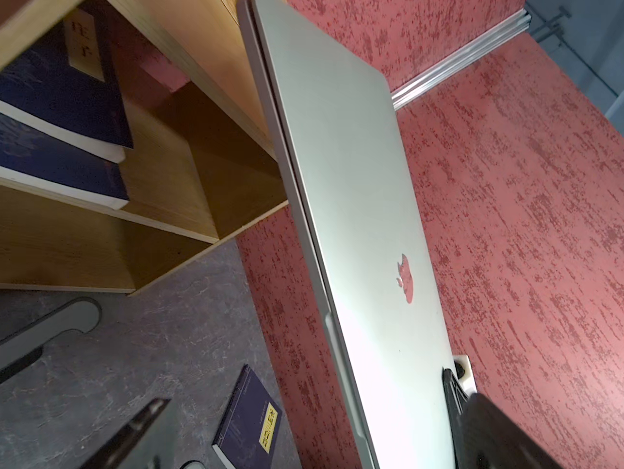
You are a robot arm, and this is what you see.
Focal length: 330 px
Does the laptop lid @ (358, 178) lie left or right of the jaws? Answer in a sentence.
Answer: Relative to the gripper, the laptop lid @ (358, 178) is on the right.
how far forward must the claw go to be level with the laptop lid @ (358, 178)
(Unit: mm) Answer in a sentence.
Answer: Depth-wise, along the approach, the laptop lid @ (358, 178) lies in front of the fingers by 120 mm.
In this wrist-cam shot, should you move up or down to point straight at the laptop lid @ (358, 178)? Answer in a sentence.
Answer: In the wrist camera image, pointing straight at the laptop lid @ (358, 178) requires the gripper to move up.
